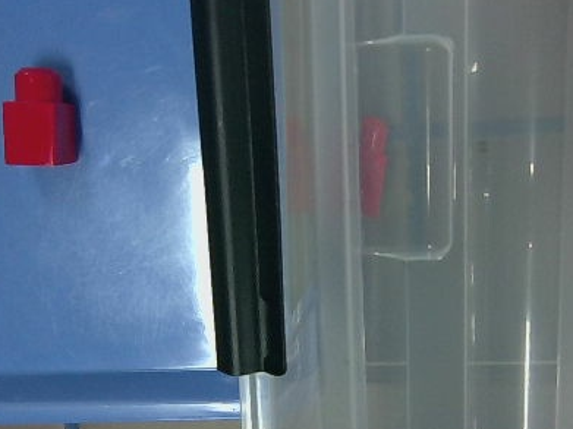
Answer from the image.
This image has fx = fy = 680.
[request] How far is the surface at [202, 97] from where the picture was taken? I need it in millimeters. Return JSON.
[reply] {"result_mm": 242}
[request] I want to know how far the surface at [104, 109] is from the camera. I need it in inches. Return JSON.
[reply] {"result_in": 16.6}
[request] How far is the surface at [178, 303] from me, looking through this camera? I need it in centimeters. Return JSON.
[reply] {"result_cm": 43.4}
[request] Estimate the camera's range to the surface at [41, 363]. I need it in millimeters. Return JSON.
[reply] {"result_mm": 448}
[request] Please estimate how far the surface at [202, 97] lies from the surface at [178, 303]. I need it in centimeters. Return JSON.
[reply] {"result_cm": 21.9}
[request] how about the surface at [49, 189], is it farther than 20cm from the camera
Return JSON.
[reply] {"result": true}
